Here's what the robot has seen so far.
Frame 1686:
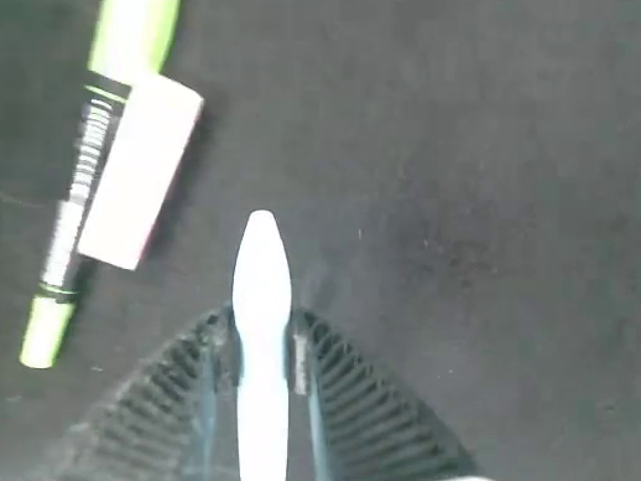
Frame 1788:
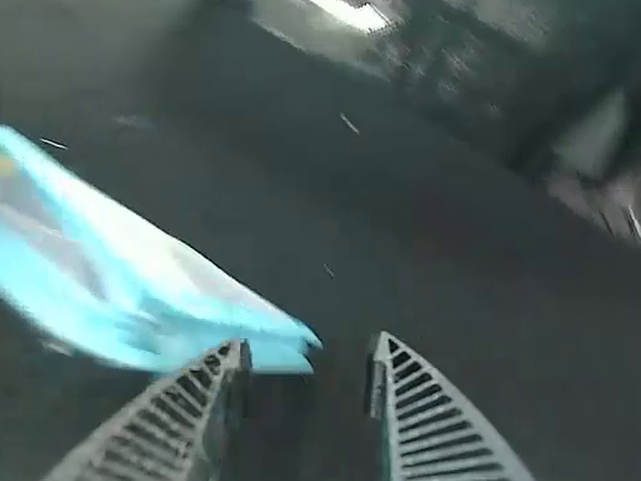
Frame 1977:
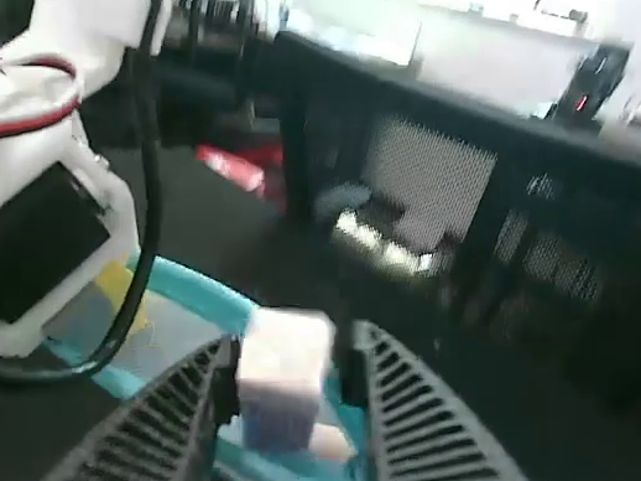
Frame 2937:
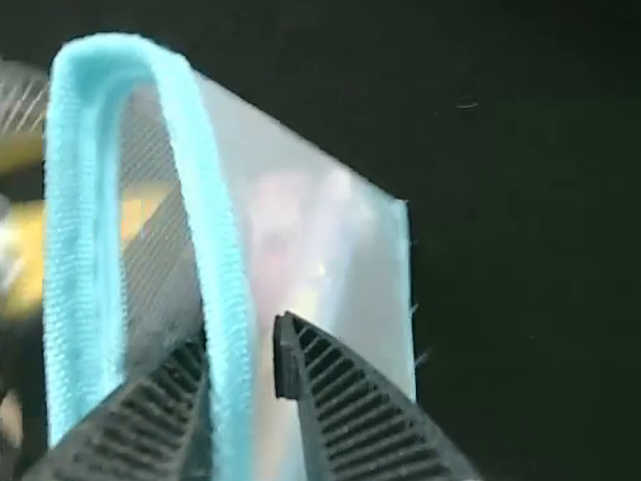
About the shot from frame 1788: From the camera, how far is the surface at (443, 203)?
16.5 inches
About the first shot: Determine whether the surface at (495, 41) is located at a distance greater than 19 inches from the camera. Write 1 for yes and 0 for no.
0
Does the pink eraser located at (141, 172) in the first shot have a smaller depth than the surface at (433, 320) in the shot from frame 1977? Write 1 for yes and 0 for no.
1
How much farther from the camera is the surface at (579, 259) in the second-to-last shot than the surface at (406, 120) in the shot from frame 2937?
5.3 inches
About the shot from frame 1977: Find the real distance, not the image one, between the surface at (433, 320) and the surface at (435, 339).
0.9 inches
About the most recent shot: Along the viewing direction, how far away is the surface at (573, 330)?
12.4 inches
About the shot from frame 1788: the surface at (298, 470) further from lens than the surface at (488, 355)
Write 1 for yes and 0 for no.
0
